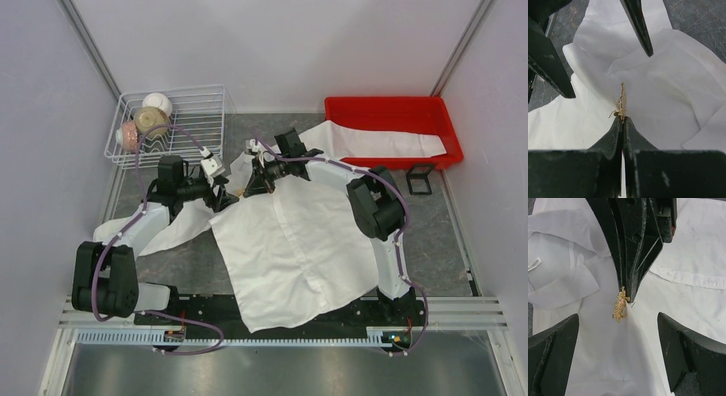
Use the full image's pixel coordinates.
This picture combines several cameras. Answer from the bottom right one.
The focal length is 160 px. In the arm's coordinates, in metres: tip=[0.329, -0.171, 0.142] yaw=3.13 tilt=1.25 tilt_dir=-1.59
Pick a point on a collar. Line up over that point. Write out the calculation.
Collar: at (562, 288)
Where the gripper would land: (617, 337)
Gap right in the picture: about -0.090 m
Gap up in the picture: about 0.073 m
Picture right, in the arm's axes = (cos(yaw), sin(yaw)) = (cos(3.13), sin(3.13)) = (-1.000, 0.012)
Picture up, in the arm's axes = (-sin(yaw), cos(yaw)) = (-0.012, -1.000)
Move = gap right * picture right + gap up * picture up = -0.090 * (-1.000, 0.012) + 0.073 * (-0.012, -1.000) = (0.089, -0.074) m
Goal = tip + move = (0.329, -0.171) + (0.089, -0.074) = (0.418, -0.245) m
Length of the move = sqrt(0.089^2 + (-0.074)^2) = 0.116 m
Lined up before moving (within 0.02 m)? 0.116 >= 0.02, so no
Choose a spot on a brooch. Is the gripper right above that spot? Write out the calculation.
Brooch: at (620, 306)
Where the gripper would land: (617, 337)
Gap right in the picture: about 0.003 m
Gap up in the picture: about 0.019 m
Picture right, in the arm's axes = (cos(yaw), sin(yaw)) = (cos(3.13), sin(3.13)) = (-1.000, 0.012)
Picture up, in the arm's axes = (-sin(yaw), cos(yaw)) = (-0.012, -1.000)
Move = gap right * picture right + gap up * picture up = 0.003 * (-1.000, 0.012) + 0.019 * (-0.012, -1.000) = (-0.003, -0.019) m
Goal = tip + move = (0.329, -0.171) + (-0.003, -0.019) = (0.326, -0.190) m
Length of the move = sqrt((-0.003)^2 + (-0.019)^2) = 0.019 m
Lined up (within 0.02 m)? 0.019 < 0.02, so yes
